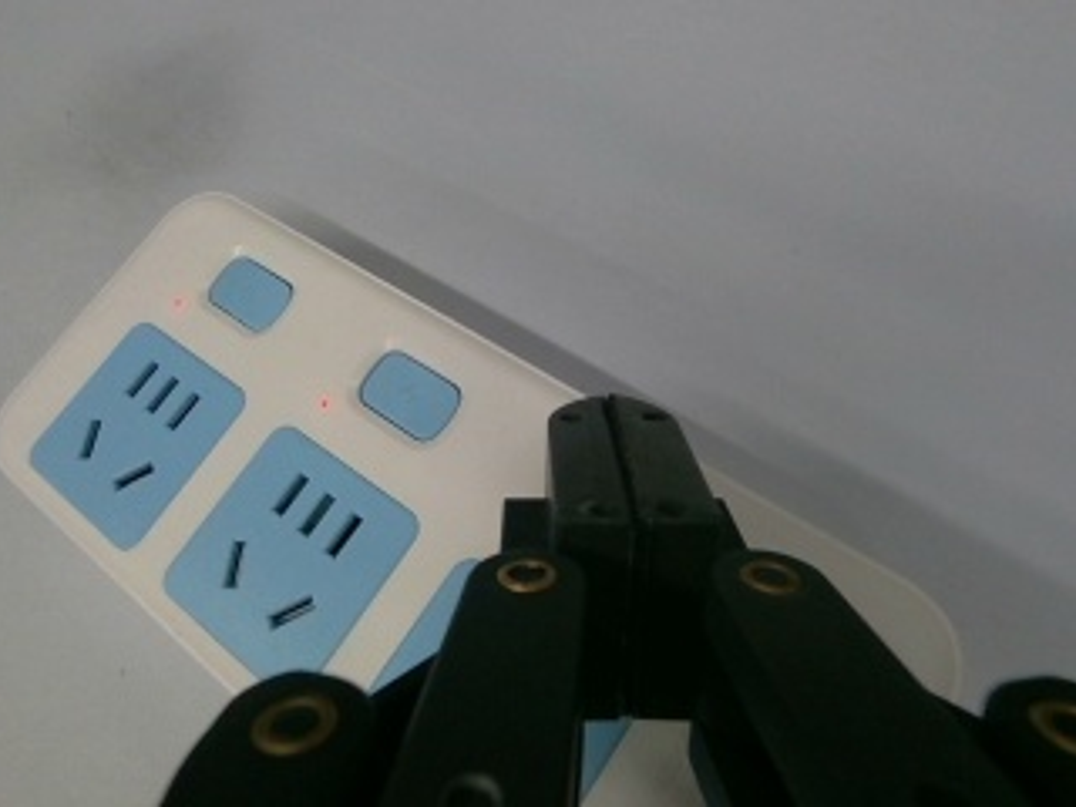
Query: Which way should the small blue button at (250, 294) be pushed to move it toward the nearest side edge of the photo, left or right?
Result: left
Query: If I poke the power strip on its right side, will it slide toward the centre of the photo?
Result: no
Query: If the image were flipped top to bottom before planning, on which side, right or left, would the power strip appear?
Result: left
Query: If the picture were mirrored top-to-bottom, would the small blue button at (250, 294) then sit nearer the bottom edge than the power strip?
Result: yes
